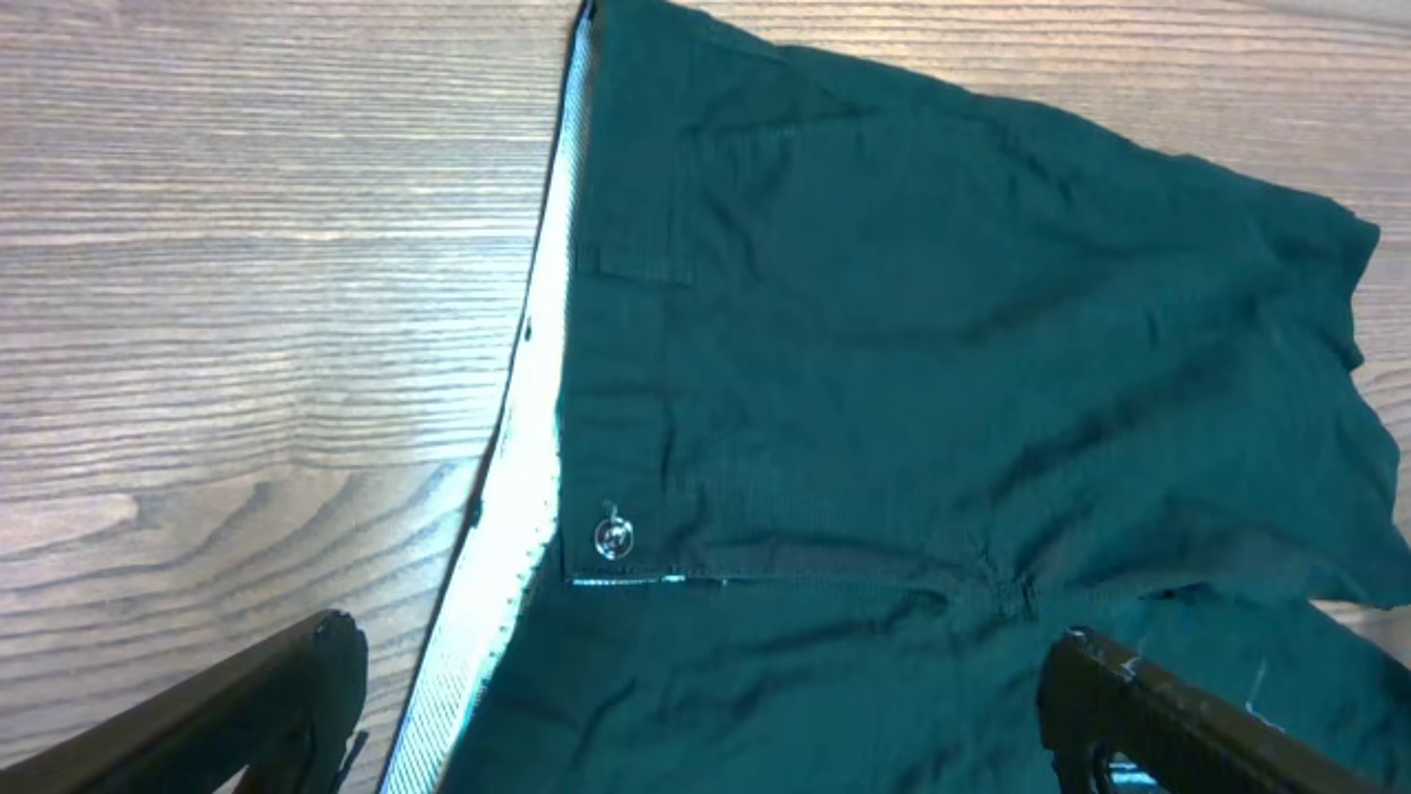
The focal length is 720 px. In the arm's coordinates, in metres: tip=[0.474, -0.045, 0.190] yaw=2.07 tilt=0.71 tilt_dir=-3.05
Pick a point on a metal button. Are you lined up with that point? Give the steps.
Metal button: at (614, 530)
Where the gripper would land if lowered vertically: (542, 574)
Offset right in the picture ≈ 0.027 m
Offset up in the picture ≈ 0.017 m
Picture right, in the arm's axes = (cos(yaw), sin(yaw)) = (cos(2.07), sin(2.07)) = (-0.479, 0.878)
Picture up, in the arm's axes = (-sin(yaw), cos(yaw)) = (-0.878, -0.479)
Move = offset right × picture right + offset up × picture up = 0.027 × (-0.479, 0.878) + 0.017 × (-0.878, -0.479) = (-0.028, 0.016) m
Target = tip + move = (0.474, -0.045) + (-0.028, 0.016) = (0.446, -0.029) m
Length of the move = √((-0.028)² + 0.016²) = 0.032 m
Lined up (within 0.02 m)? 0.032 ≥ 0.02, so no
